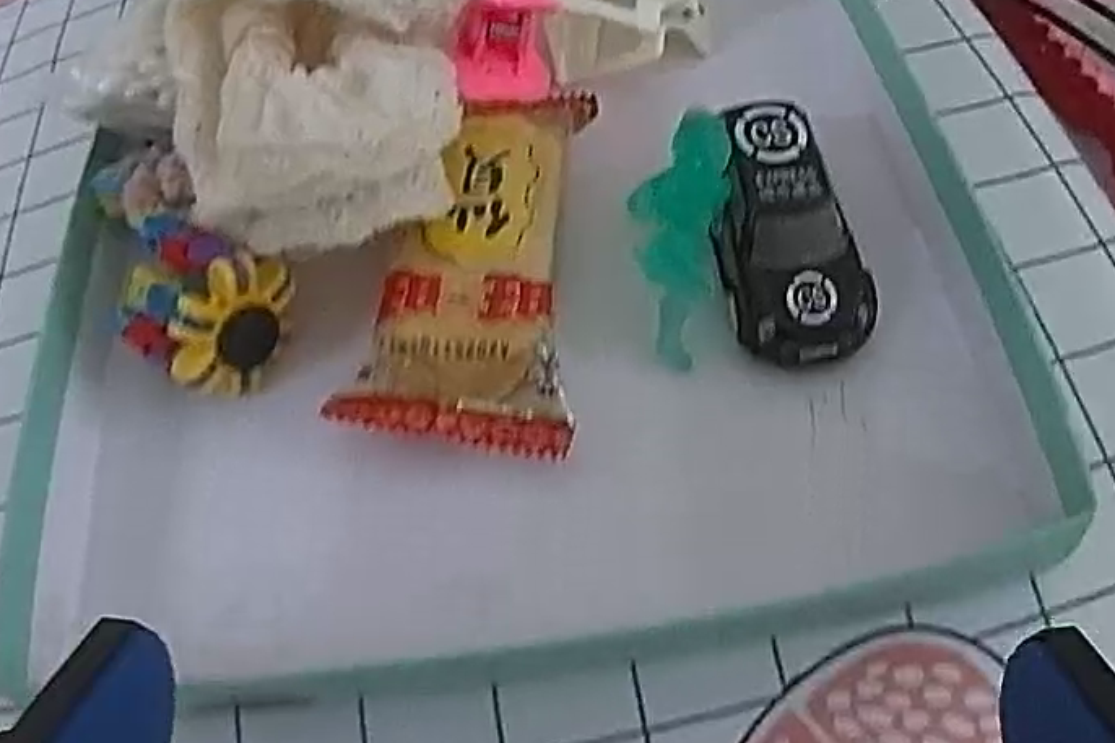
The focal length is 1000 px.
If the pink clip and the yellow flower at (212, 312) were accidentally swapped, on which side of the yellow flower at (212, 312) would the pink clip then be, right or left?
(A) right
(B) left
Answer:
B
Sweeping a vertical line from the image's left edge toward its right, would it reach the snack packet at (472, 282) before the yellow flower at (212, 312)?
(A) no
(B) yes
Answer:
A
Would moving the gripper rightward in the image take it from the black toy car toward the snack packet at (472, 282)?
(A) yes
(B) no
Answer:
B
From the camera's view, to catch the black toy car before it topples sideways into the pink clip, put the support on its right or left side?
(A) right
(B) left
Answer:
B
